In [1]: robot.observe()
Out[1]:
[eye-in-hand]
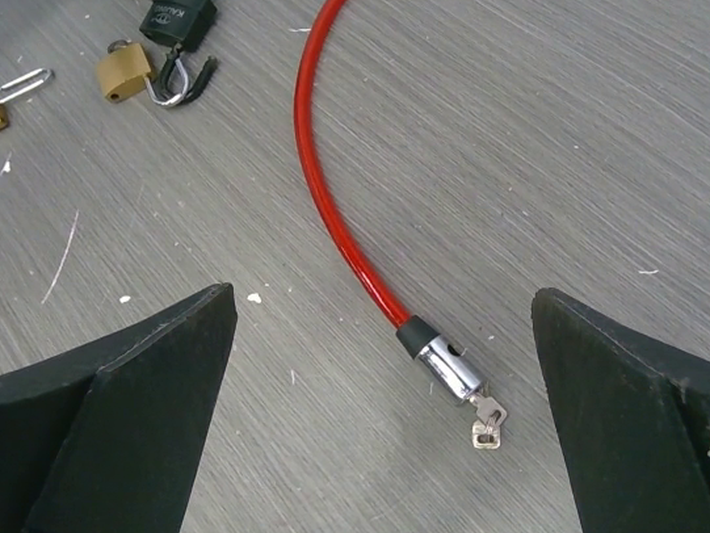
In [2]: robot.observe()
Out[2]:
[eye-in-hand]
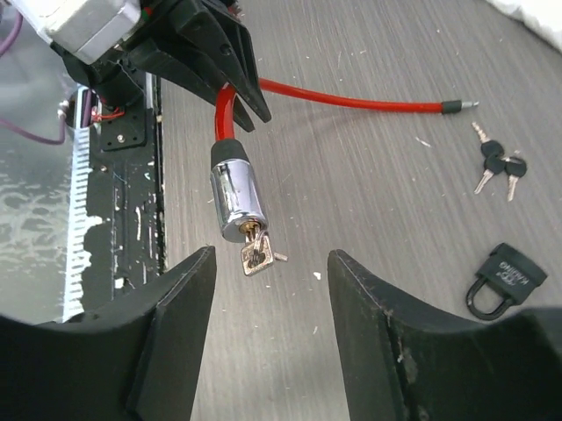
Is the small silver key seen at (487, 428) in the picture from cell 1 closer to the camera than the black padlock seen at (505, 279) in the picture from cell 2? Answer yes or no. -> Yes.
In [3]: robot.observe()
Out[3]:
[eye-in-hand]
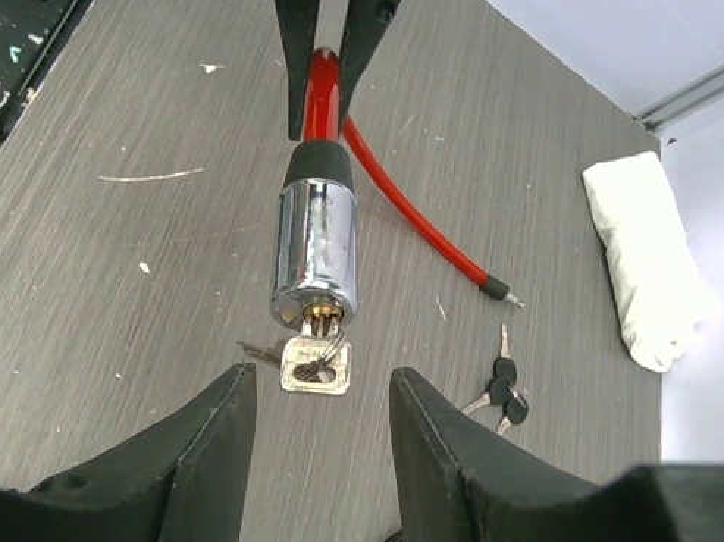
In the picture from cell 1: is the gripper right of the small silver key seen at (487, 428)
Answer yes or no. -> No.
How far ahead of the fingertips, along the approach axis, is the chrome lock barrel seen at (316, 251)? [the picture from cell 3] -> 3.1 cm.
